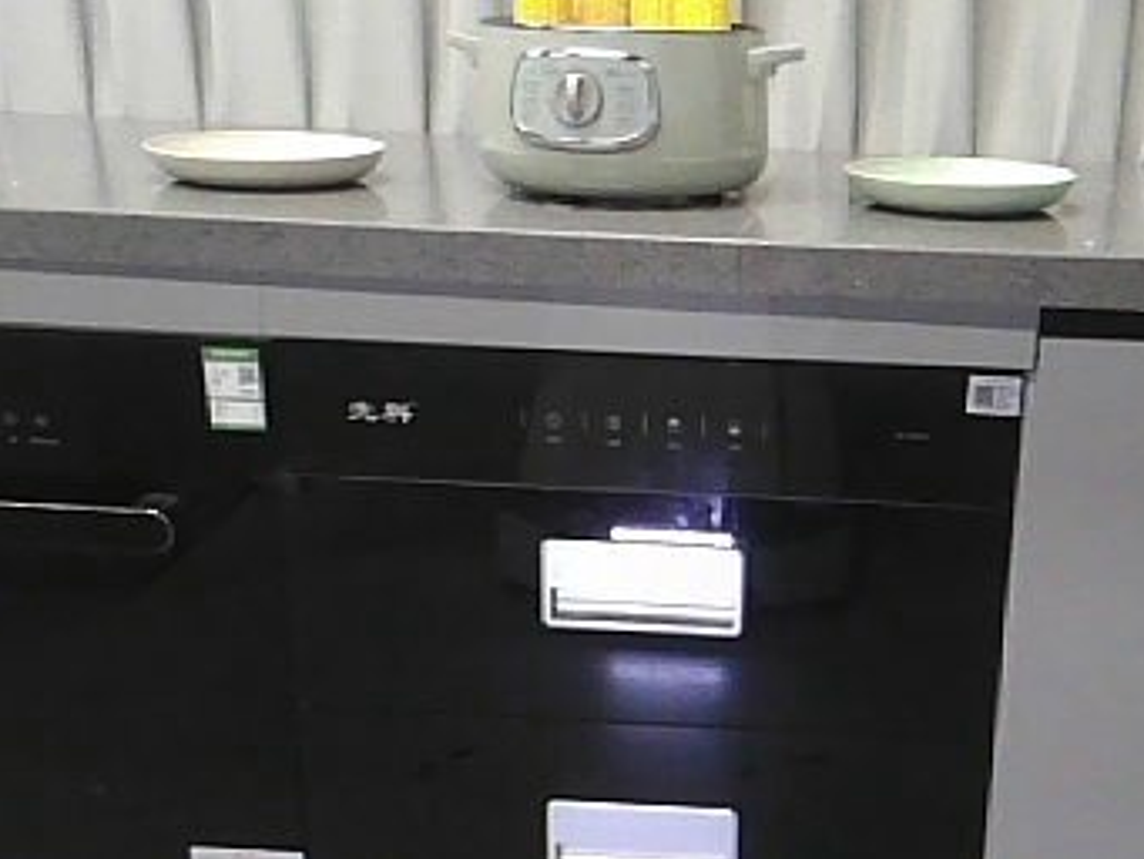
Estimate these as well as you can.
Give your best guess for how wide the pot is.
Approx. 13 centimeters
Depth estimate for the pot, please.
Approx. 130 centimeters
how long is the pot actually, not in the image
Approx. 24 centimeters
